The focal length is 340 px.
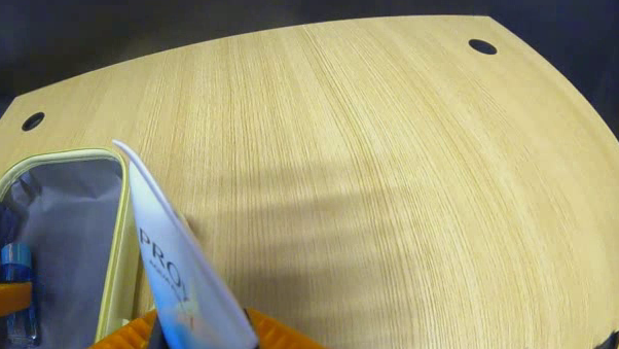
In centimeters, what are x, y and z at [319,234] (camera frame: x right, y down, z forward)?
(1.1, 6.4, 31.5)

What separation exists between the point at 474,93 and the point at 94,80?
662mm

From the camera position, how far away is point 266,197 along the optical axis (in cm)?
34.4

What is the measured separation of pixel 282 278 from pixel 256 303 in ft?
0.11

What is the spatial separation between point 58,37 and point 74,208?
36.8 centimetres

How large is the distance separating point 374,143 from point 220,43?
0.36m

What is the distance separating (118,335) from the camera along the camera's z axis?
10.4 cm

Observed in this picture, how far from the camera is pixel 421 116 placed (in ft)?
1.33

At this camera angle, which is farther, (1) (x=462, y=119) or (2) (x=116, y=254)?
(1) (x=462, y=119)

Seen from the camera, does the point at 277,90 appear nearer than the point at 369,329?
No

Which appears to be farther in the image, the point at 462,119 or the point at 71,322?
the point at 462,119

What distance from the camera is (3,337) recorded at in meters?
0.20

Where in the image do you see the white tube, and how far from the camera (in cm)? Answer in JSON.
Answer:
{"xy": [184, 270], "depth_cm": 11.2}

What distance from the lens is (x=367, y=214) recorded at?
0.33m

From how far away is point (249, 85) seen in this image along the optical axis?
462 mm

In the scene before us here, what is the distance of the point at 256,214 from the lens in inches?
13.05

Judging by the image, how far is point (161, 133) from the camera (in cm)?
41.3

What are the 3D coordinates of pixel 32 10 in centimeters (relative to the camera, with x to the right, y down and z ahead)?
(-42.1, -31.9, 33.4)
